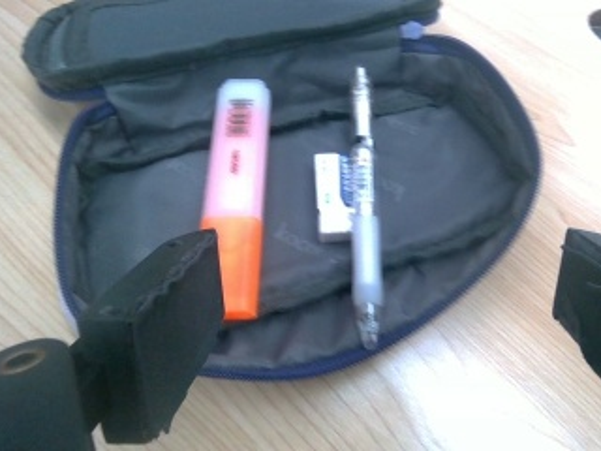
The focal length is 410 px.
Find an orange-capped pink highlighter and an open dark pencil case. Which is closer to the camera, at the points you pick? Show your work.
Orange-capped pink highlighter: at (235, 188), depth ≈ 17.2 cm
Open dark pencil case: at (444, 151), depth ≈ 21.6 cm
Comparison: 17.2 < 21.6
Closer to the camera: orange-capped pink highlighter
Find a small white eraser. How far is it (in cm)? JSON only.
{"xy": [331, 192], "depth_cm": 18.7}
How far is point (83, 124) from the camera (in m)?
0.18
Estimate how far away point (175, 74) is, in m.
0.20
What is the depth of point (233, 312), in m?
0.15
